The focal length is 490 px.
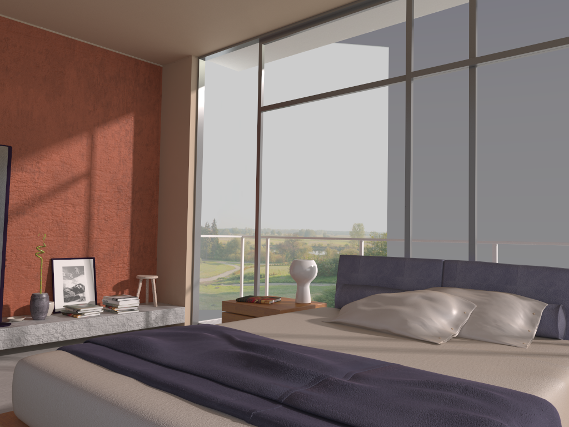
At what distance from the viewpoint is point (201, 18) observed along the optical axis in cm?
472

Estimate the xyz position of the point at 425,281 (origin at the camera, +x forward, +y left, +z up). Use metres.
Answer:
(3.32, -0.95, -0.46)

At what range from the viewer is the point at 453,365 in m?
2.07

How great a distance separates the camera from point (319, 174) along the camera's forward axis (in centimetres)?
2329

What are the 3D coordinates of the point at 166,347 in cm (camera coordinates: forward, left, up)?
(215, 51, -58)

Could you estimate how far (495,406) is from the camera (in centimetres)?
150

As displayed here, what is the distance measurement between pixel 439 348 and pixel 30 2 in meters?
4.48

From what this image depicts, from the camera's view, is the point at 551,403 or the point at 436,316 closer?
the point at 551,403

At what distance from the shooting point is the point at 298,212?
23.1 meters

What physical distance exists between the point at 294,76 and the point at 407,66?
65.8 feet

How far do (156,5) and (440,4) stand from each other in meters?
2.53

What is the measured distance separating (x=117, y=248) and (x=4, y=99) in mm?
1897

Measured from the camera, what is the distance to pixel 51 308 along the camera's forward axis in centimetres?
479

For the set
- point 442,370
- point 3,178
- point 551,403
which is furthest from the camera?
point 3,178

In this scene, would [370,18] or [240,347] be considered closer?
[240,347]

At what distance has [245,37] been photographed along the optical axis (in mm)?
5155

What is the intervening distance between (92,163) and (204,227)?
1709 cm

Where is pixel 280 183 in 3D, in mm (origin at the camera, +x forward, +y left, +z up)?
(22973, 194, 1386)

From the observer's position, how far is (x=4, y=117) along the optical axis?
4723mm

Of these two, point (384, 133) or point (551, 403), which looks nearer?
point (551, 403)

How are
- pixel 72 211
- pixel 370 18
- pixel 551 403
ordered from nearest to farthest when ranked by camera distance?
pixel 551 403 → pixel 370 18 → pixel 72 211

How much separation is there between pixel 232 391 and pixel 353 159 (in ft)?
73.6

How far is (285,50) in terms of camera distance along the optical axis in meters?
5.52
